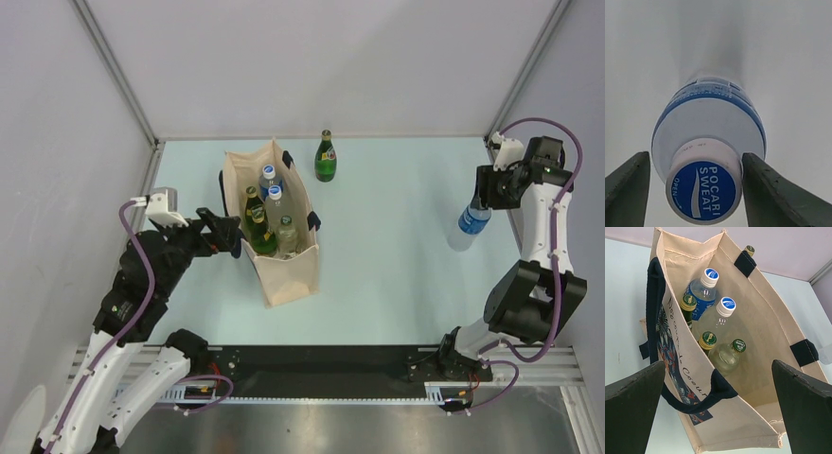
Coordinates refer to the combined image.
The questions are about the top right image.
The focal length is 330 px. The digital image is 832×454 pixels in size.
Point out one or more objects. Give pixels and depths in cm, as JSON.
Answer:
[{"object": "beverage bottle", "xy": [708, 114], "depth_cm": 15.5}]

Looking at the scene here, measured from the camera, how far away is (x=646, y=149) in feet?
1.118

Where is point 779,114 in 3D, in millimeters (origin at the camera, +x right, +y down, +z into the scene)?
(61, 1, 334)

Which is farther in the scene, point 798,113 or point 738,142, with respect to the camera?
point 798,113

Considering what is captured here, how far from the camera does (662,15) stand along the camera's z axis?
1.026ft

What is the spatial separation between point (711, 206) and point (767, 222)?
0.113ft

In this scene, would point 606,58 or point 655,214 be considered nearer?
point 606,58

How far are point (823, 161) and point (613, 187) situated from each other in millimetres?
287

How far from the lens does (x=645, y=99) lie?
329 mm

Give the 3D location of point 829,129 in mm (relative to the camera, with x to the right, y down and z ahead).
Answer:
(113, 17, 338)

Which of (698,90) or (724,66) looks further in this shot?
(724,66)

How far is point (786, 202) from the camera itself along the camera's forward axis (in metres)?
0.088

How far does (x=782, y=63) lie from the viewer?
32.3 centimetres

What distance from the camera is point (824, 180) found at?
1.147 ft

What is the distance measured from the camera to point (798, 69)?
324mm

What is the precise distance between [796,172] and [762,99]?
0.087 metres

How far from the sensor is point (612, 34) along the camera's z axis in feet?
1.036

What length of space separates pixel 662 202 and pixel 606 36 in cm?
18.6
